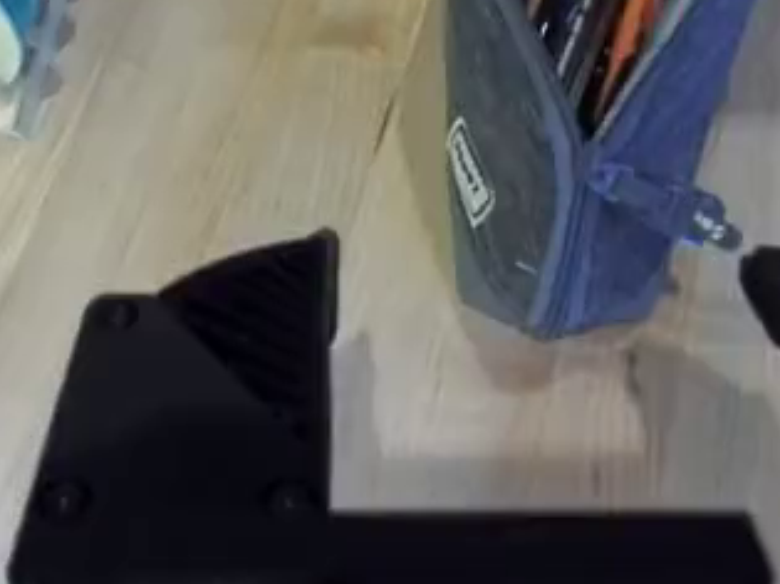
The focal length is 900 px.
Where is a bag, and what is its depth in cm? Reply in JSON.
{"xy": [575, 206], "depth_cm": 28.5}
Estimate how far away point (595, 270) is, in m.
0.301
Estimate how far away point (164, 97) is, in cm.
41.3
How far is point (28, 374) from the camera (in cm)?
37.1
